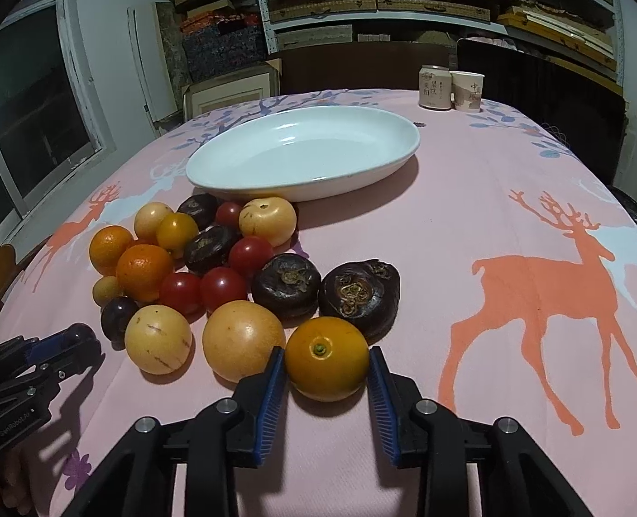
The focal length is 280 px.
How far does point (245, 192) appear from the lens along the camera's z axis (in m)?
0.203

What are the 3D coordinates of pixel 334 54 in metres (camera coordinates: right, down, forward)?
(0.069, -1.010, 1.104)

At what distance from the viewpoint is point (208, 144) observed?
1.055ft

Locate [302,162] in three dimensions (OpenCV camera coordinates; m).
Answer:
(-0.018, -0.107, 0.295)

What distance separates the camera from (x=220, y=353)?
0.392 feet

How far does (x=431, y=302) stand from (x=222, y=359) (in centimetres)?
11.6

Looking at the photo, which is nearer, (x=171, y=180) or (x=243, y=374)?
(x=243, y=374)

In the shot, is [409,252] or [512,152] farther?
[512,152]

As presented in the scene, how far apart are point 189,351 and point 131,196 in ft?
1.022

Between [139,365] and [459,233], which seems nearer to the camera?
[139,365]

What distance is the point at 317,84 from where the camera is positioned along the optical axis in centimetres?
121.7

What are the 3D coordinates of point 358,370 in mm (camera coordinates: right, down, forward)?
(16, 44, 104)

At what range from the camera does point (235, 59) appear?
1.283 metres

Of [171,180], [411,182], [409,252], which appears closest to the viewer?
[409,252]

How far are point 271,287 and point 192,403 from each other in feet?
0.256

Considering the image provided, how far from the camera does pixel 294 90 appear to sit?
1261 mm

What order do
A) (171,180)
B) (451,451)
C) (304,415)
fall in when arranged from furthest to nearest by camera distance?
(171,180), (304,415), (451,451)

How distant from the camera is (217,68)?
133.6cm

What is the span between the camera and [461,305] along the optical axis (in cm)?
14.5

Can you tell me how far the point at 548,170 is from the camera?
248 millimetres

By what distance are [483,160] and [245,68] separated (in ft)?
4.758

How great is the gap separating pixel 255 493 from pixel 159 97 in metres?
1.843

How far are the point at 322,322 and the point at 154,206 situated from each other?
0.644 feet
